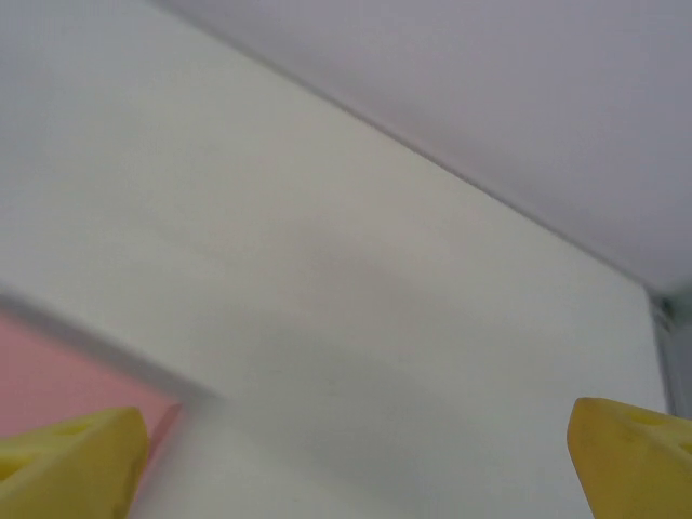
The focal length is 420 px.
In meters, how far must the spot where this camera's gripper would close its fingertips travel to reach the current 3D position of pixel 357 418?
0.232

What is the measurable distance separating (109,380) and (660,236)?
1.879 ft

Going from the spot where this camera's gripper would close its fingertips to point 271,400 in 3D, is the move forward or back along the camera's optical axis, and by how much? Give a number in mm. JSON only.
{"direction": "forward", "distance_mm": 200}

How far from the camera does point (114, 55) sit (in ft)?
1.336

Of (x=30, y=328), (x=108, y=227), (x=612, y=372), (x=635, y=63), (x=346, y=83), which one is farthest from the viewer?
(x=346, y=83)

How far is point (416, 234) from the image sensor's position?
436 millimetres

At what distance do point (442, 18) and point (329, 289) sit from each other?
0.954 ft

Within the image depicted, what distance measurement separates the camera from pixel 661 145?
0.418m

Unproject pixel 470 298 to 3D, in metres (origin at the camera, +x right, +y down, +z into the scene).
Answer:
(0.121, 0.040, 0.417)

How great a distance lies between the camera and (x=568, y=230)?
1.732 feet

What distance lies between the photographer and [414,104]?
487mm

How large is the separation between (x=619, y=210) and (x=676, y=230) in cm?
6.6

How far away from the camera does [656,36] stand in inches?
14.25

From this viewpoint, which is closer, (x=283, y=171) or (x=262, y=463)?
(x=262, y=463)

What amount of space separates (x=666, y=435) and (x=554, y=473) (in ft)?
1.099

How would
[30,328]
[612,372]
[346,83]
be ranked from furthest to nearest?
[346,83] → [612,372] → [30,328]

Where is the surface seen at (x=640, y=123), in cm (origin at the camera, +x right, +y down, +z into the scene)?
(28.8, -13.3, 41.2)

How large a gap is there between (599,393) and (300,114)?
0.425m

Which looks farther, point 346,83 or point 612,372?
point 346,83

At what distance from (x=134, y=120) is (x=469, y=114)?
0.344 m

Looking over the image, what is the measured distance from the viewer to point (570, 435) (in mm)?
94

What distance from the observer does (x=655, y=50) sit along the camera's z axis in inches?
14.51

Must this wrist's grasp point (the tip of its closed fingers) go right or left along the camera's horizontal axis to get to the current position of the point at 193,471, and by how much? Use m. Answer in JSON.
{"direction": "left", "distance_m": 0.095}

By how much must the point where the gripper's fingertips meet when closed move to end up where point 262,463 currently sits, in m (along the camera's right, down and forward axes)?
(-0.056, 0.096, 0.177)

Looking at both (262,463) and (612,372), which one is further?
(612,372)

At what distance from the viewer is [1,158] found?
31.0 centimetres

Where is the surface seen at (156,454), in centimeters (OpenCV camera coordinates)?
(-11.5, 11.8, 25.1)
